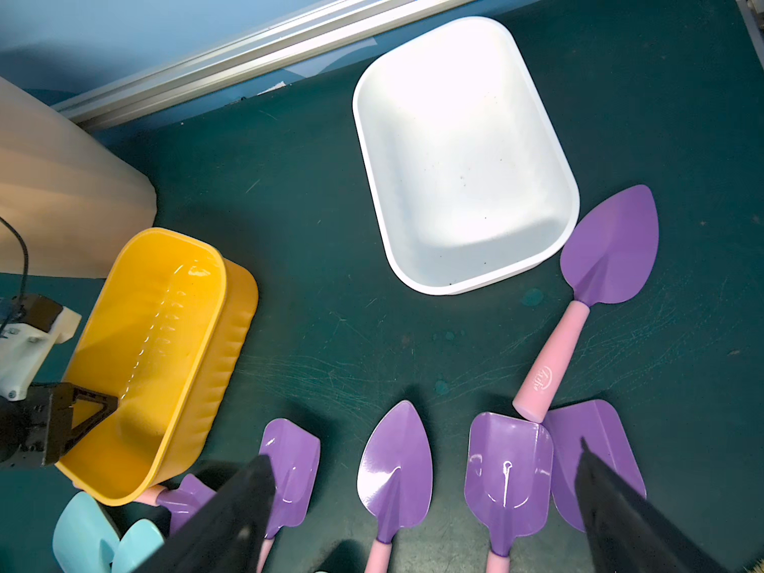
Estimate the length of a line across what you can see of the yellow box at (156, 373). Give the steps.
True size ~ 16.9 cm
Edges: (79, 342), (221, 400)
Size in pixels = sqrt((221 - 79)**2 + (400 - 342)**2) = 153 px
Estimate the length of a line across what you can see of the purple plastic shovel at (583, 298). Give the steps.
True size ~ 21.4 cm
Edges: (517, 410), (649, 189)
Size in pixels = sqrt((649 - 517)**2 + (410 - 189)**2) = 257 px
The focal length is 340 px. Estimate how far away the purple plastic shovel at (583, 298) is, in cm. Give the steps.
Depth = focal length * true size / size in pixels = 340 * 21.4 / 257 = 28.3 cm
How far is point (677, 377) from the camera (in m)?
0.279
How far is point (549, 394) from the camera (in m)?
0.273
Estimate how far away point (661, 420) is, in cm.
27.5
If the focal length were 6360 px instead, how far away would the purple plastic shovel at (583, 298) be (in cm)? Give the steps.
Depth = focal length * true size / size in pixels = 6360 * 21.4 / 257 = 529.6 cm
